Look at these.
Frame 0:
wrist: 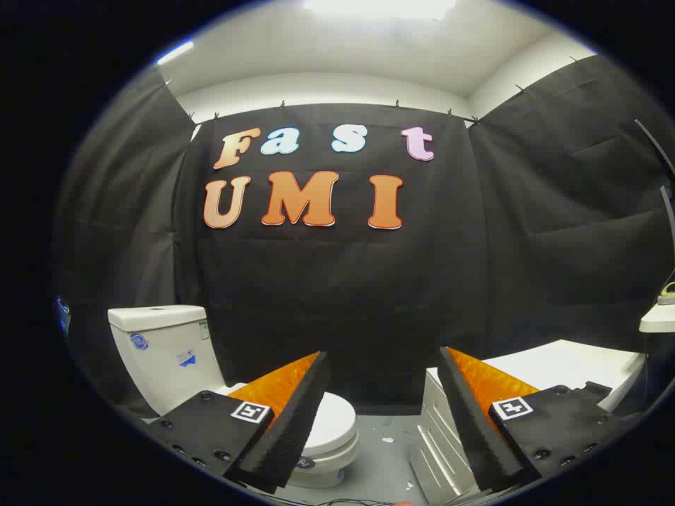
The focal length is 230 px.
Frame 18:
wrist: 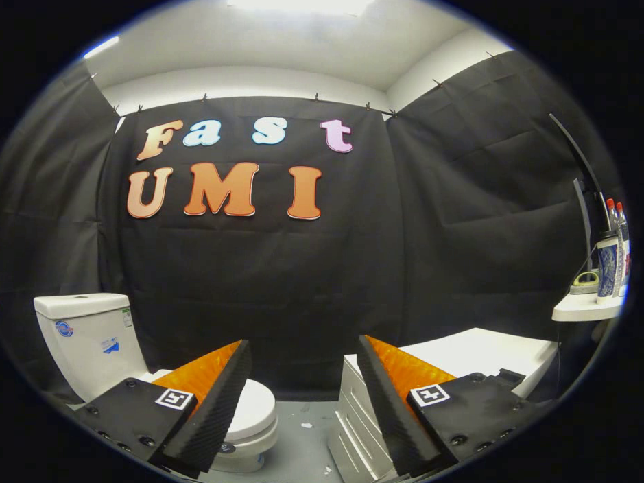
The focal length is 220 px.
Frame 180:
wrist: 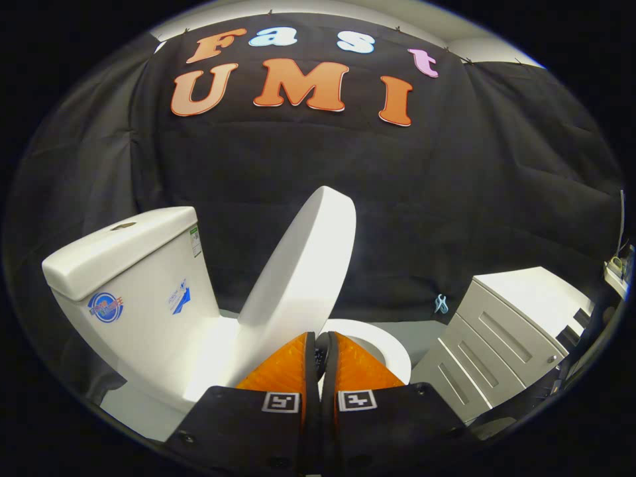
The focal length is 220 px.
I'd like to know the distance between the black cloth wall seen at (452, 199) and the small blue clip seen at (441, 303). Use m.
0.85
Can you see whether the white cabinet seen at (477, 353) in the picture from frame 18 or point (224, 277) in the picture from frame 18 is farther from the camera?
point (224, 277) in the picture from frame 18
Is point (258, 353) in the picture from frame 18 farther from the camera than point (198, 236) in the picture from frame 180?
Yes.
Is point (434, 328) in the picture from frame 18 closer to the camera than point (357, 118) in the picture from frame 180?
No.
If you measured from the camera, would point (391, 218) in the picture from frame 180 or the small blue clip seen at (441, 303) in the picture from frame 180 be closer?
point (391, 218) in the picture from frame 180
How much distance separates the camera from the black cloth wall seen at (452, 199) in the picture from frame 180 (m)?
1.04
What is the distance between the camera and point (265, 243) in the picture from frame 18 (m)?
1.16
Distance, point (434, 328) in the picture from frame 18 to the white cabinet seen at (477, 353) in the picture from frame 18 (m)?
0.64
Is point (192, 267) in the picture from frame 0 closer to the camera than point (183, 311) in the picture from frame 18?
No.
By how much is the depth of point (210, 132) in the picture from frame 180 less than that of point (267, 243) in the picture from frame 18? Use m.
0.36
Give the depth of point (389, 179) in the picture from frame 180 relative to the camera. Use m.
0.97
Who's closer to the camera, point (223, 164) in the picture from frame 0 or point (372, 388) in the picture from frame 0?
point (372, 388) in the picture from frame 0
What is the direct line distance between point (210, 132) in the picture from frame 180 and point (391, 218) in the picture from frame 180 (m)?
1.00
